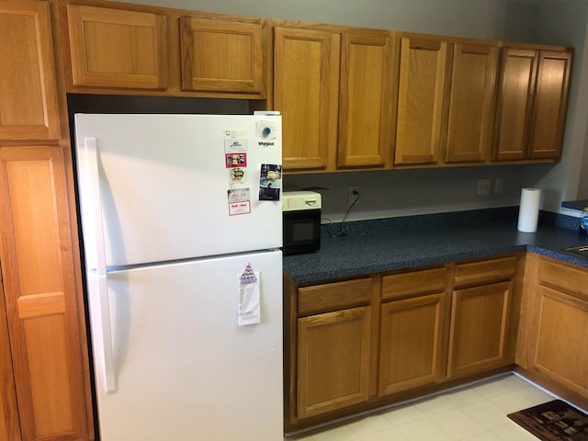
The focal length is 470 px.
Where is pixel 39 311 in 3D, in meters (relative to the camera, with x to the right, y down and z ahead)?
(-1.07, 0.38, 1.95)

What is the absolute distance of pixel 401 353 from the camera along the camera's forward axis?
99.0 inches

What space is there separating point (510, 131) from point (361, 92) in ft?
3.66

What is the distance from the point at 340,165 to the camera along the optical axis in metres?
2.50

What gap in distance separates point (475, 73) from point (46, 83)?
7.42ft

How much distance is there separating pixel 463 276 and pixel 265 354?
122cm

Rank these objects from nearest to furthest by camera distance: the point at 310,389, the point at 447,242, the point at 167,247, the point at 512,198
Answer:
the point at 167,247 < the point at 310,389 < the point at 447,242 < the point at 512,198

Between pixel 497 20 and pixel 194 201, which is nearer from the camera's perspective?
pixel 194 201

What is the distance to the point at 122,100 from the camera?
2.31 m

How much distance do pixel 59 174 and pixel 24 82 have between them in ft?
1.19

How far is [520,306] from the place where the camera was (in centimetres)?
279

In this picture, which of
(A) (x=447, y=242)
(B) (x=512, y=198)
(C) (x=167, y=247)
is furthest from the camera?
(B) (x=512, y=198)

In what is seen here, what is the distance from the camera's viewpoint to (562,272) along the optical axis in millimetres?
2529

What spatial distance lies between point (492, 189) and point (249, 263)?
217cm

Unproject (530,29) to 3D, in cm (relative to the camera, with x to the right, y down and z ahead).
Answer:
(162, -131, 320)

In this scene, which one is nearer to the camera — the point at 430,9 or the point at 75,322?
the point at 75,322

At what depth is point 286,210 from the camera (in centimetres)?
233

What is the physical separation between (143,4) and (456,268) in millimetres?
2114

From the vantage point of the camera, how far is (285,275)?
2.22 meters

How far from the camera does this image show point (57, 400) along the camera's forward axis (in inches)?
80.1

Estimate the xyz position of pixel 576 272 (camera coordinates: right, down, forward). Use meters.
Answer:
(1.49, 0.27, 2.46)

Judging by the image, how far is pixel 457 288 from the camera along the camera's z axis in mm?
2588

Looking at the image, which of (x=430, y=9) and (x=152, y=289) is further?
(x=430, y=9)
